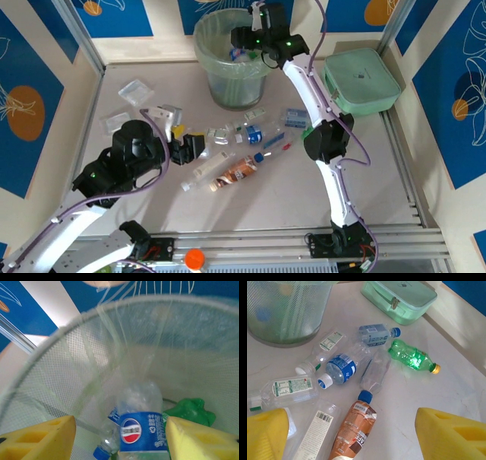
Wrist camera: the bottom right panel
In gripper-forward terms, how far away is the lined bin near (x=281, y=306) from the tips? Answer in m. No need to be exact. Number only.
0.29

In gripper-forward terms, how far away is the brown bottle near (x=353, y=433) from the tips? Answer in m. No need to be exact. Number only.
0.16

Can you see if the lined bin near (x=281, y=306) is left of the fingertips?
Yes

